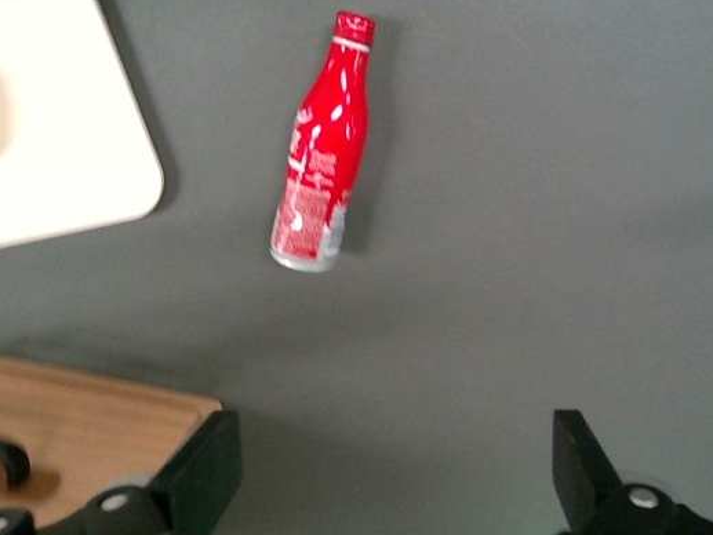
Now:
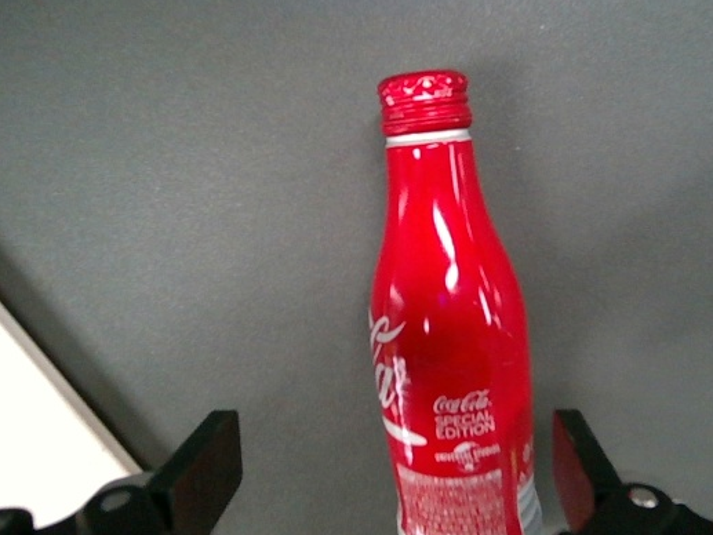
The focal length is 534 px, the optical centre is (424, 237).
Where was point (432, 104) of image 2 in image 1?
[356, 30]
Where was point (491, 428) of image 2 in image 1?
[332, 173]
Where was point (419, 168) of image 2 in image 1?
[342, 55]
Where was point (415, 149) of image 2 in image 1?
[343, 46]
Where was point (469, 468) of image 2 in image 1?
[317, 186]
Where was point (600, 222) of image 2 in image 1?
[418, 115]
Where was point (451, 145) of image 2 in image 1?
[358, 51]
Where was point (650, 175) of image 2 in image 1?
[447, 102]
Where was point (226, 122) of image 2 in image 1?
out of view
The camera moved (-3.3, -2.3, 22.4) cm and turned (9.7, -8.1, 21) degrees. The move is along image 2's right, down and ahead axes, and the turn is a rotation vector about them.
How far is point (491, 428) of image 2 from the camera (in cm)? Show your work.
Match in image 1: (332, 173)
Lens distortion: small
Corrected for the turn = (332, 173) rotated by (-9.7, 8.1, -21) degrees = (407, 285)
Shift in y = 285 - 428 = -143 px
Pixels from centre = 285 - 237 = 48 px
Depth = (focal length * move down - pixels from centre * move ahead) / shift = (534 * (-2.3) - 48 * 22.4) / (-143) = (-1228.2 - 1075.2) / (-143) = -2303.4 / (-143) = 16.1 cm
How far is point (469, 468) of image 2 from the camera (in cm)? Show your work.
Match in image 1: (317, 186)
Lens distortion: small
Corrected for the turn = (317, 186) rotated by (-9.7, 8.1, -21) degrees = (398, 302)
Shift in y = 302 - 468 = -166 px
Pixels from centre = 302 - 237 = 65 px
Depth = (focal length * move down - pixels from centre * move ahead) / shift = (534 * (-2.3) - 65 * 22.4) / (-166) = (-1228.2 - 1456) / (-166) = -2684.2 / (-166) = 16.2 cm
